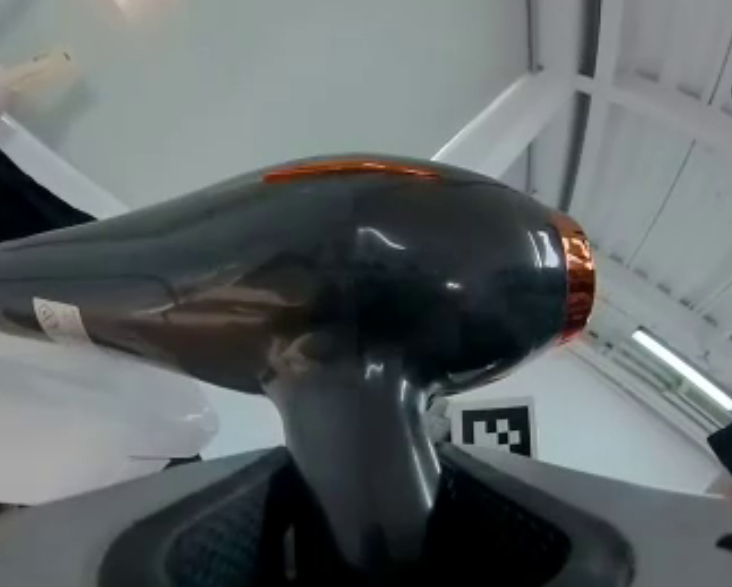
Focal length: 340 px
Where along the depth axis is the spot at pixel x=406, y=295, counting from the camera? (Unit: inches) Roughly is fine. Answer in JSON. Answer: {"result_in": 4}
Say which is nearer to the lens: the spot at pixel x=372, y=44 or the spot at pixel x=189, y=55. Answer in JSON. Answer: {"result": "spot at pixel x=189, y=55"}
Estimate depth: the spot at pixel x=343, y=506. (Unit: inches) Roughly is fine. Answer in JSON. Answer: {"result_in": 3}
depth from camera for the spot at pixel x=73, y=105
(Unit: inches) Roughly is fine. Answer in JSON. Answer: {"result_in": 19}
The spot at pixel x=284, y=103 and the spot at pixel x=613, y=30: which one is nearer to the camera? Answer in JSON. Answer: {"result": "spot at pixel x=284, y=103"}
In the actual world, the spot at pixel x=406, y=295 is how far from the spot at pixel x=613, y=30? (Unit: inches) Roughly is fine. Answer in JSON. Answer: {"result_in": 76}
